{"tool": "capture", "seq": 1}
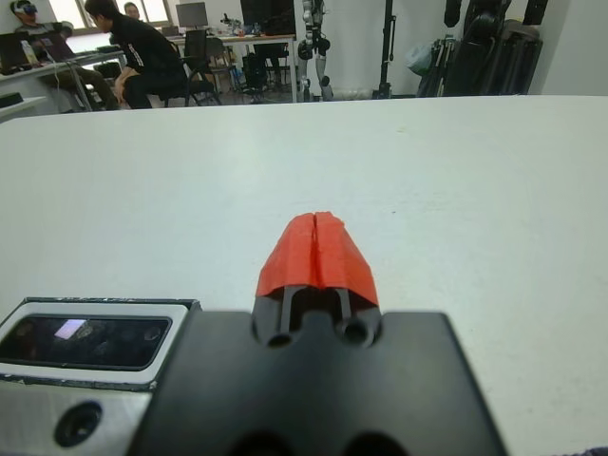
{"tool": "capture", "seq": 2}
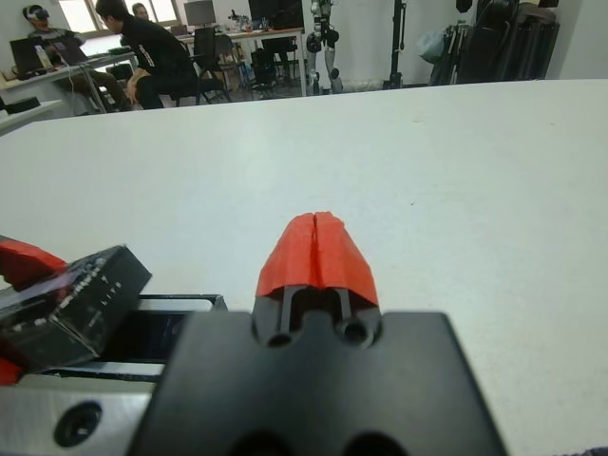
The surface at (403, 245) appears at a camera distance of 0.20 meters.
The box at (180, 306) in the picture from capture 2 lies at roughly 0.15 meters from the camera.
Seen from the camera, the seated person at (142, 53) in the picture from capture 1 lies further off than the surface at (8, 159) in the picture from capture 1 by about 1.67 meters.
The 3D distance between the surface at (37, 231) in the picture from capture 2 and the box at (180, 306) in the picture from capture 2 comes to 0.24 meters.
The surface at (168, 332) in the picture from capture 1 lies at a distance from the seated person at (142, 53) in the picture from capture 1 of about 2.74 meters.
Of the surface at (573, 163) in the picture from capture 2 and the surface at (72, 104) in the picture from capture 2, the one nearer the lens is the surface at (573, 163) in the picture from capture 2.
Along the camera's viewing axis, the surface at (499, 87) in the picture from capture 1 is 2.12 meters out.
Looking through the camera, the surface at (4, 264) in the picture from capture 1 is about 0.22 meters away.
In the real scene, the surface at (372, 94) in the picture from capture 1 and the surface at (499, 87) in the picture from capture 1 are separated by 1.07 meters, point to point.
